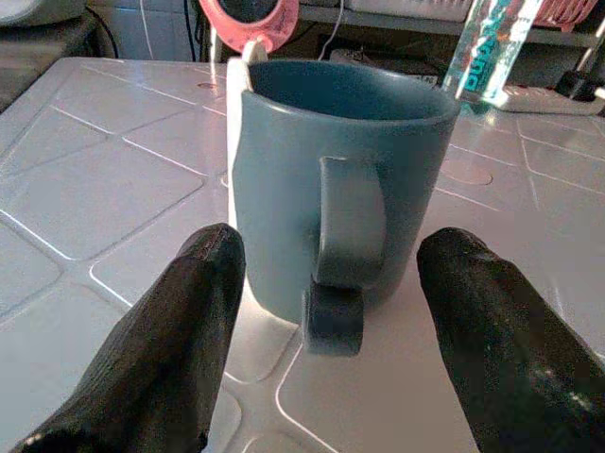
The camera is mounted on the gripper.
**Depth comparison between the blue mug at (340, 179) and the point at (512, 338): which is farther?**
the blue mug at (340, 179)

**What's the camera-distance offset of the point at (253, 220) beyond the point at (314, 164)? Give it in inches.**
approximately 0.9 inches

**How far apart, point to point, are the blue mug at (340, 179) and the point at (253, 220)? Give it in inches.**
approximately 1.7 inches

